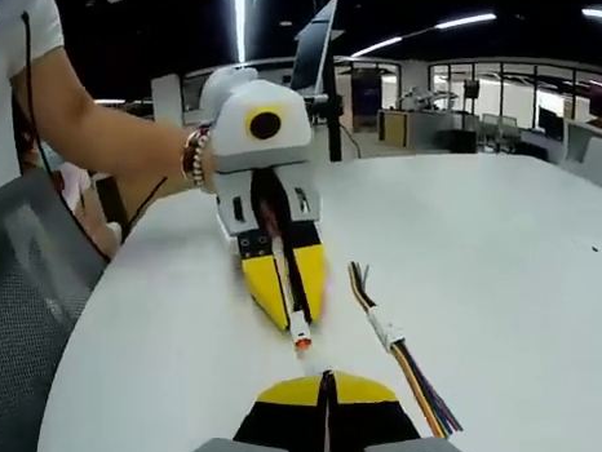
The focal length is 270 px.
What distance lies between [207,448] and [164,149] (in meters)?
0.30

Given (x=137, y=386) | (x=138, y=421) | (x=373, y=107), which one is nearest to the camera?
(x=138, y=421)

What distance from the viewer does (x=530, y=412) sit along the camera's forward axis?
0.263ft

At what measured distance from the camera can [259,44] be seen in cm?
448.0

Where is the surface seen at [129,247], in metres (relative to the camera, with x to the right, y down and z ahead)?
(-0.241, 0.023, 0.328)

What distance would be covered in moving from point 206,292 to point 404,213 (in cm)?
24.6

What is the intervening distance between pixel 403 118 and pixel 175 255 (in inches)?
191.99

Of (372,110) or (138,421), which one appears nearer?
(138,421)

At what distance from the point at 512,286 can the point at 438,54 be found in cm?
671.7

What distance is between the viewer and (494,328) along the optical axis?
0.467ft

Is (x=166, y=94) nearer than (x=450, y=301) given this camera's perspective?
No

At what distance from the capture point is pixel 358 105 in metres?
5.38

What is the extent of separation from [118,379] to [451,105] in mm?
5809

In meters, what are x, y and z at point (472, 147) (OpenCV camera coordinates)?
(2.883, -1.432, 3.887)

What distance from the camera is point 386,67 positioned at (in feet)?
17.32

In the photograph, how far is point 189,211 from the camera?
1.389 ft

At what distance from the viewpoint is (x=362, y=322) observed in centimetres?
17.2

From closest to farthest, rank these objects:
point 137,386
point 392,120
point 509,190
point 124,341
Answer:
point 137,386, point 124,341, point 509,190, point 392,120

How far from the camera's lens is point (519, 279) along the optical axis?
0.593 ft

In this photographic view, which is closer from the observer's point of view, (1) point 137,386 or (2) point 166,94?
(1) point 137,386

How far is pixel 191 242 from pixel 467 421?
1.054ft

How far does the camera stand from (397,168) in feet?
1.76

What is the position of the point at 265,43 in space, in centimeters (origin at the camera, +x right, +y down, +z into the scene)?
(-76.0, -362.9, 447.8)
